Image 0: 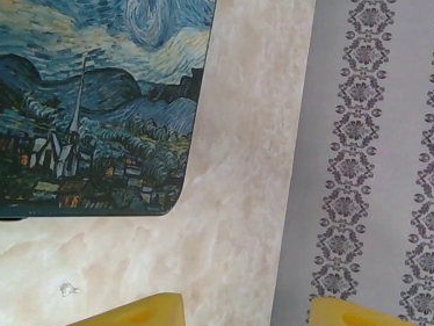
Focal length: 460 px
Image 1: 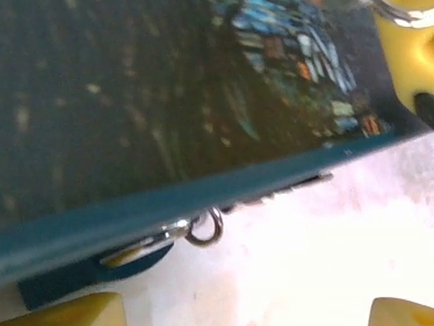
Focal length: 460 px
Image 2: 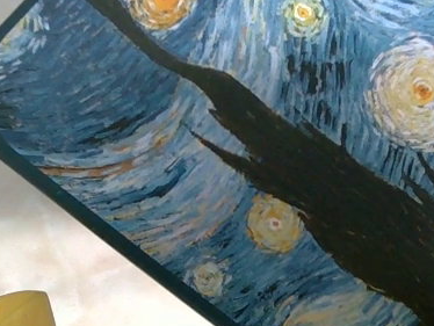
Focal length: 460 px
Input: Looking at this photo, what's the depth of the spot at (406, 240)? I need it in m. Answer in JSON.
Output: {"answer_m": 0.090}
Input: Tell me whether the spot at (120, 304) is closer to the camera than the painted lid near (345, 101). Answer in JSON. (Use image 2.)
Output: {"answer": false}
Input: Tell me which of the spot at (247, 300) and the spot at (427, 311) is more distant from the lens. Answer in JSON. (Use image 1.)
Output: {"answer": "spot at (247, 300)"}
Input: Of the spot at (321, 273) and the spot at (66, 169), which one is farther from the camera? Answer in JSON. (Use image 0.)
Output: {"answer": "spot at (321, 273)"}
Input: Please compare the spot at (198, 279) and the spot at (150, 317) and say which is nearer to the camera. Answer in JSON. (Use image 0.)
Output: {"answer": "spot at (150, 317)"}
